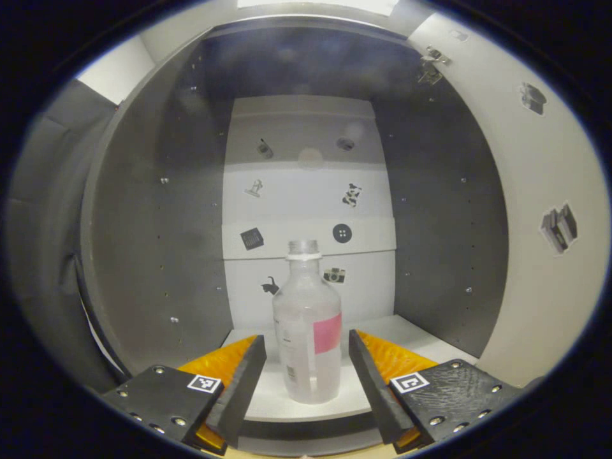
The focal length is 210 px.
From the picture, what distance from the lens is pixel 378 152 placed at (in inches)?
17.69

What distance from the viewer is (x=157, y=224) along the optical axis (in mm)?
162

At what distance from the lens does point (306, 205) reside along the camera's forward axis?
41.7 cm

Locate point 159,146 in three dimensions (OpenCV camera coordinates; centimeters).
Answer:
(-14.8, -9.7, 15.1)

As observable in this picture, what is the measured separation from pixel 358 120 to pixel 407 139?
184 millimetres

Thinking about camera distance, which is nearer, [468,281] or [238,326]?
[468,281]

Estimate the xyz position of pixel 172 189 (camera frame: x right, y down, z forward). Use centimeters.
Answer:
(-15.2, -5.3, 19.2)

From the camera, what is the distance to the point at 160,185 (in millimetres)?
166

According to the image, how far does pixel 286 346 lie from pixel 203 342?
0.164 metres

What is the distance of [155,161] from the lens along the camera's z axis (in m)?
0.150

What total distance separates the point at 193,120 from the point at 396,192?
415mm

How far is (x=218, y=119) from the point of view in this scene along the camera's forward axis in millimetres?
329

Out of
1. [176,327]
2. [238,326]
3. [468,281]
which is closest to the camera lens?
[176,327]

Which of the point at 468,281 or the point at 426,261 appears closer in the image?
the point at 468,281

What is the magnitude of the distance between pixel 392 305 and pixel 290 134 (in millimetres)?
516

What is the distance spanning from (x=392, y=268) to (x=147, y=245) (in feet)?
1.445

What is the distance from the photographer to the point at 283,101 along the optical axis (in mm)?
447

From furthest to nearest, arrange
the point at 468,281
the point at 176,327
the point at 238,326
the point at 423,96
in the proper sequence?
the point at 238,326 → the point at 423,96 → the point at 468,281 → the point at 176,327

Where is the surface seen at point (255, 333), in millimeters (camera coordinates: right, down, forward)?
(-102, 240, 358)

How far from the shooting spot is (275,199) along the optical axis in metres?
0.413

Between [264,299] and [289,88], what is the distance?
22.96 inches

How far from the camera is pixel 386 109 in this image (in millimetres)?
387
